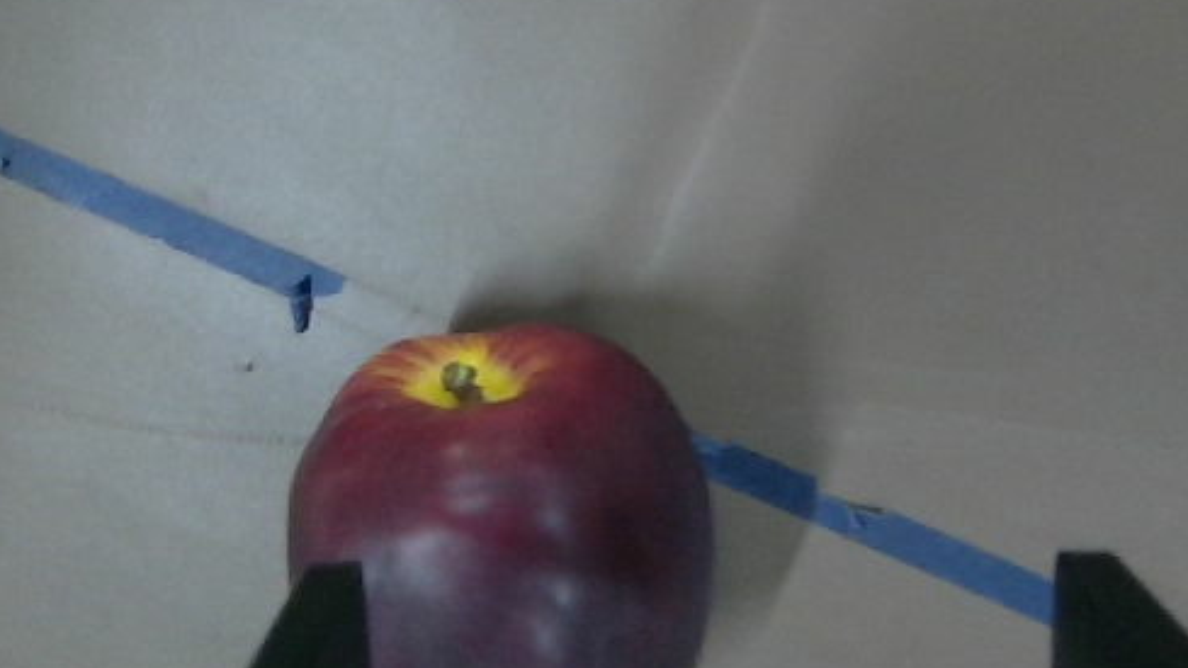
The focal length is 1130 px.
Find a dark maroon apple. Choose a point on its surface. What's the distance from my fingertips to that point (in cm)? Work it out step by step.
Where the fingertips would meet: at (702, 584), depth ≈ 16.0 cm
Dark maroon apple: at (508, 479), depth ≈ 18.5 cm
Forward = object depth - fingertip depth = 18.5 - 16.0 = 2.5 cm
Right of the fingertips ≈ -3.0 cm
Down from the fingertips ≈ -0.8 cm
Distance = √(forward² + right² + down²) = √(2.5² + (-3.0)² + (-0.8)²) = 4.0 cm
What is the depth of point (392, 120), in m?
0.237
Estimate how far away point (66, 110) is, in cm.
24.7
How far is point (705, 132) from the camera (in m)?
0.229
